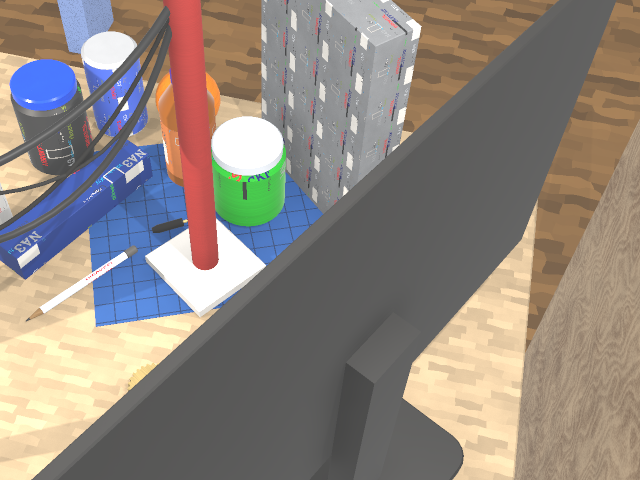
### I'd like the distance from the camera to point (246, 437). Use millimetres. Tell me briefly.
Close to 516 mm.

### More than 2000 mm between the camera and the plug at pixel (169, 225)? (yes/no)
no

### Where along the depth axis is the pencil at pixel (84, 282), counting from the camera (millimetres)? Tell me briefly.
The pencil at pixel (84, 282) sits about 947 mm away.

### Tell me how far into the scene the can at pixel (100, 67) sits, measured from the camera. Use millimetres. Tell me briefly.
I'd say 995 mm.

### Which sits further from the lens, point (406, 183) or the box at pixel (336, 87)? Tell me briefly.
the box at pixel (336, 87)

